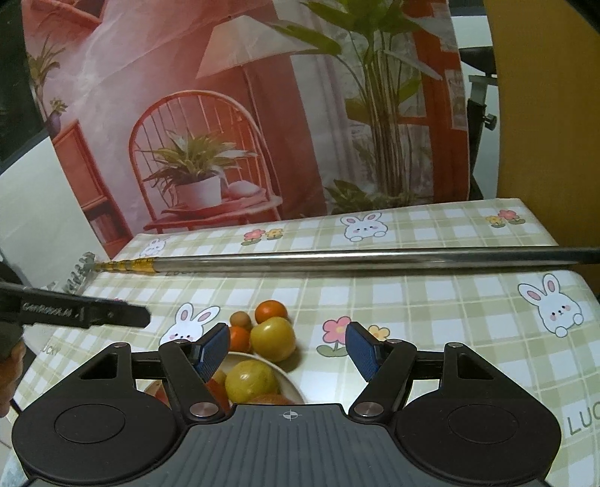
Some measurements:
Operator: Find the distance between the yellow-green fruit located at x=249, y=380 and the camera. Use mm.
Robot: ~226 millimetres
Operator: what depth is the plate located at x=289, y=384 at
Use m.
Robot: ~0.233 metres
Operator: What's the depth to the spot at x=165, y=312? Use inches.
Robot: ~15.7 inches
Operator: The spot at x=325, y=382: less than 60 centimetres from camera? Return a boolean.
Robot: True
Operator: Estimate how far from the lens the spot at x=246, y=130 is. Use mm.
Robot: ~617 millimetres
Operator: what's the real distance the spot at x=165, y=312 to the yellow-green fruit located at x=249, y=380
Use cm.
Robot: ~23.3 centimetres
